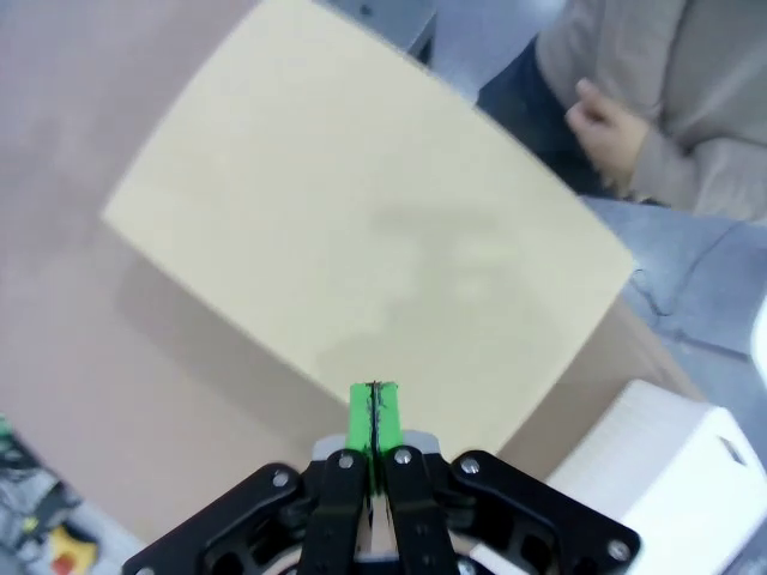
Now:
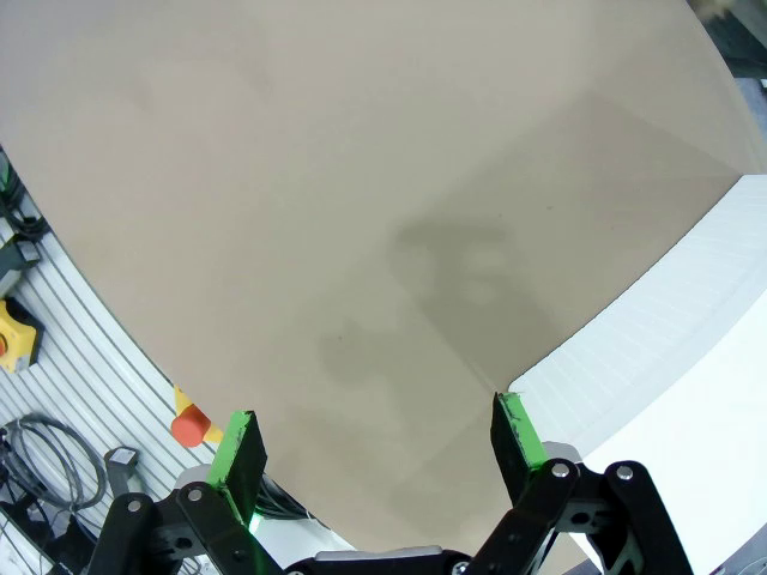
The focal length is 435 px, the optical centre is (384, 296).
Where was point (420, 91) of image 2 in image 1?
[342, 424]
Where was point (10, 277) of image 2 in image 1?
[62, 513]
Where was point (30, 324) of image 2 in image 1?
[90, 540]
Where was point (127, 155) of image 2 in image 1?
[146, 480]
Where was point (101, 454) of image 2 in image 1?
out of view
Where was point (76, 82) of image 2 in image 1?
[81, 423]
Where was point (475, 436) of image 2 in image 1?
out of view
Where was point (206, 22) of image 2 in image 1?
[167, 386]
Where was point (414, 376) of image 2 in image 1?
out of view
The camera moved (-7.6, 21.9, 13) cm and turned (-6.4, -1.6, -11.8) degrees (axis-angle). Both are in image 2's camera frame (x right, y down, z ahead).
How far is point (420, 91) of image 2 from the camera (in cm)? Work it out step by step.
In image 1: (342, 424)
Lens distortion: too large to triangulate
Depth by eye ≈ 29.3 cm
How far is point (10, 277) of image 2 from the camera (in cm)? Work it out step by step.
In image 1: (62, 513)
Lens distortion: too large to triangulate
Depth by eye ≈ 42.9 cm
